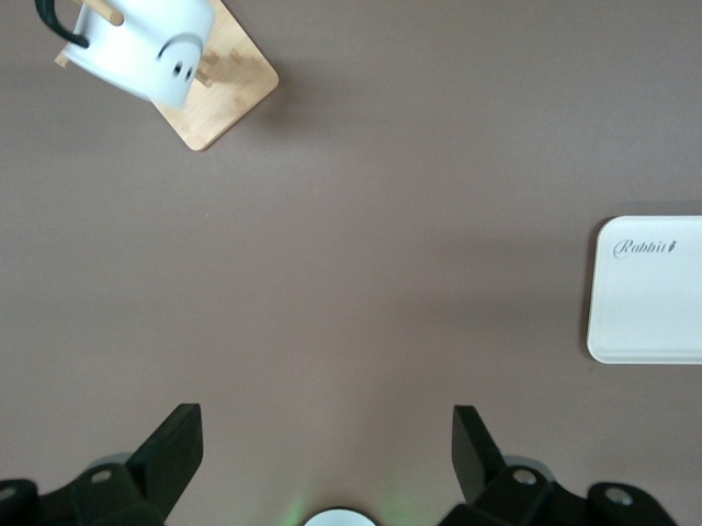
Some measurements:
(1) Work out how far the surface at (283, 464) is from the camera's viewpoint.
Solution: 698mm.
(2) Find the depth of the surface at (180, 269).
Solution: 643mm.
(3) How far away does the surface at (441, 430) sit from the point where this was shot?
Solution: 677mm.
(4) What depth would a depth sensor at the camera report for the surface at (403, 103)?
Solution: 589mm.
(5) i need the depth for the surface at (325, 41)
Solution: 577mm.
